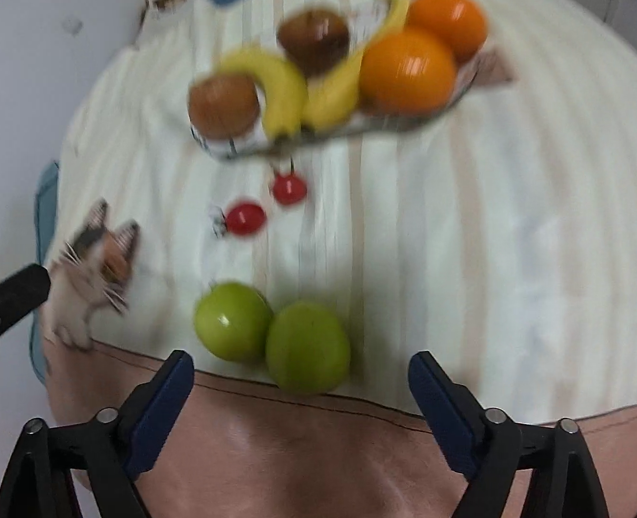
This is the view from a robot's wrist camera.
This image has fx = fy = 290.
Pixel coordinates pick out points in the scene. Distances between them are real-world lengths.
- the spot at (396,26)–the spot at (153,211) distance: 25.5 centimeters
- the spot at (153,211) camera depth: 22.9 centimeters
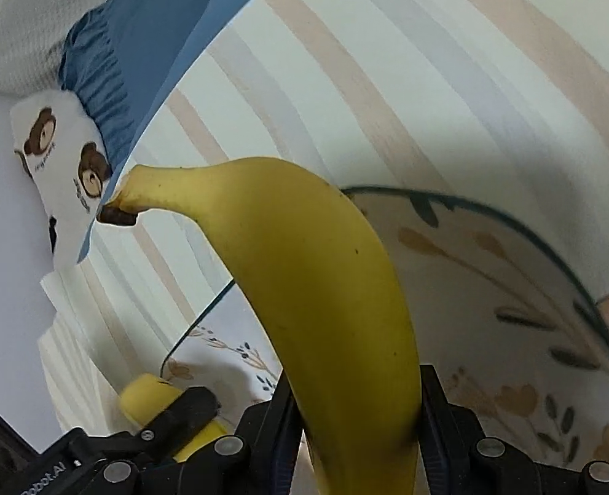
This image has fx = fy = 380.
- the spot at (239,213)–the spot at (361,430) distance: 5.8 centimeters
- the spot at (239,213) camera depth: 7.8 centimeters
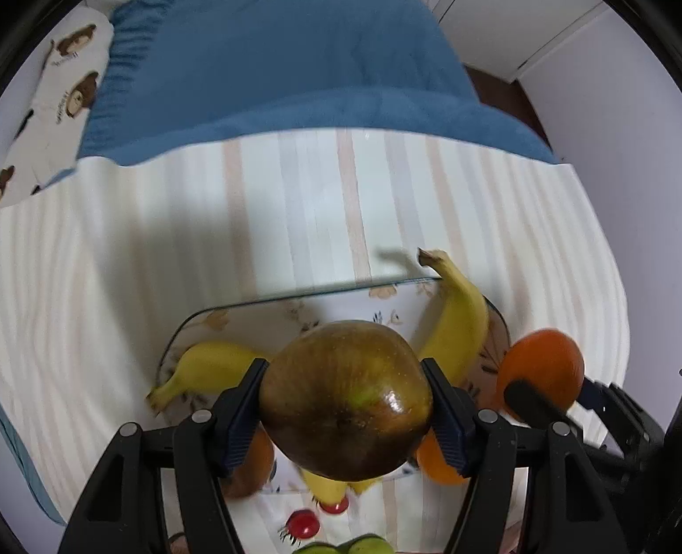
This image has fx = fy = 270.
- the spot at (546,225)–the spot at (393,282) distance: 18.5 centimeters
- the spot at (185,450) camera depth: 5.5 centimeters
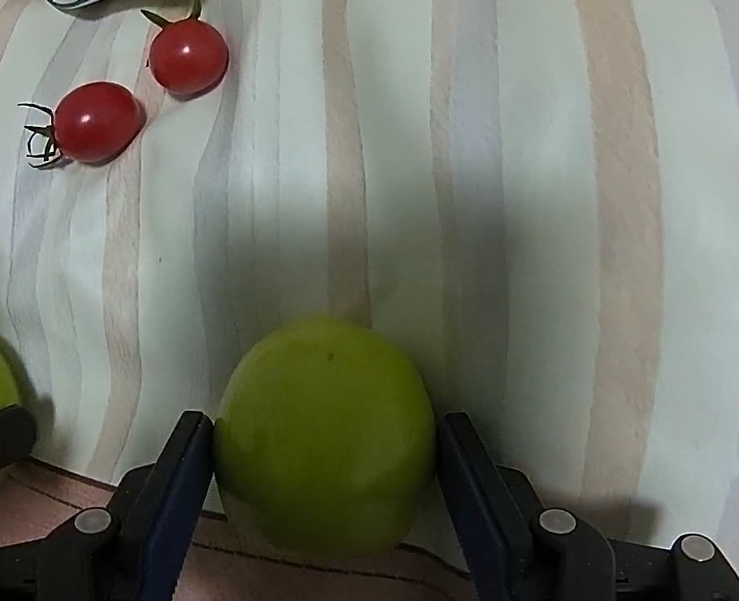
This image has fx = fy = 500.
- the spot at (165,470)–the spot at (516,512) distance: 6.3 centimeters
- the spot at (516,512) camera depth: 7.7 centimeters
